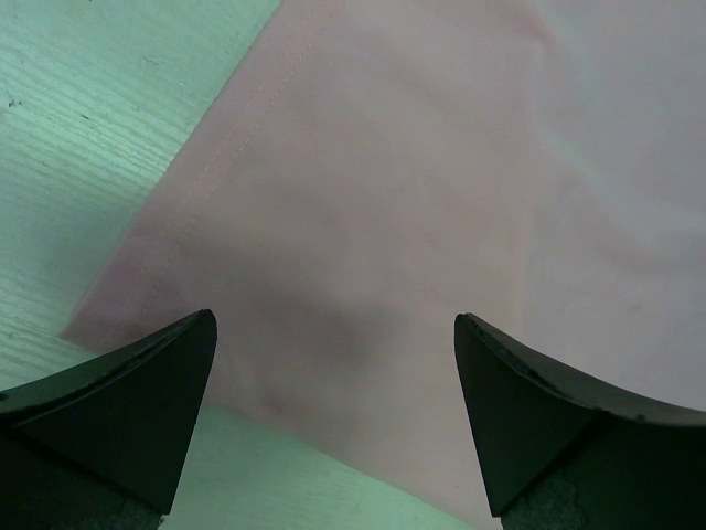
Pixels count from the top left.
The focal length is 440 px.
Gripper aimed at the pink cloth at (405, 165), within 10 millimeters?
no
